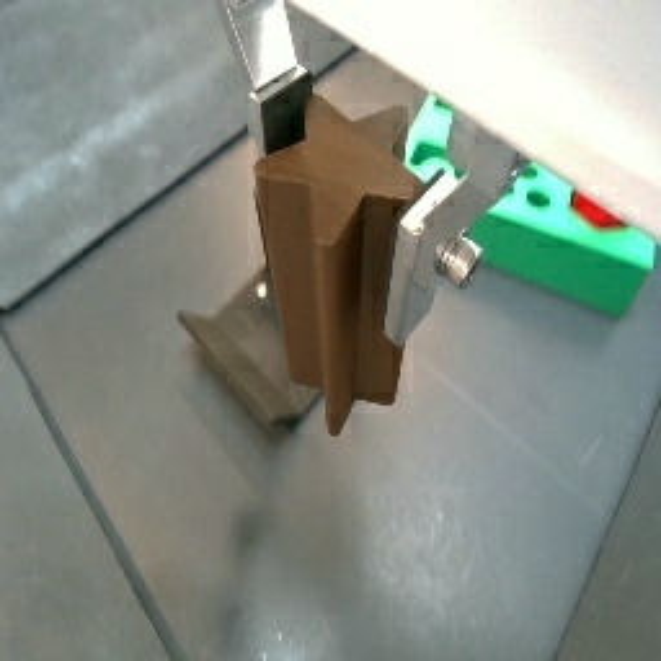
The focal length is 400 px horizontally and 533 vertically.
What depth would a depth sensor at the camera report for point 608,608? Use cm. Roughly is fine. Approx. 24 cm
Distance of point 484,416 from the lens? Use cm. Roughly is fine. Approx. 32 cm
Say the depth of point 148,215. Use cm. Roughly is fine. Approx. 47 cm
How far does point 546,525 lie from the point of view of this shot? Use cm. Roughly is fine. Approx. 28 cm
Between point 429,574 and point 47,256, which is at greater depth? Point 47,256
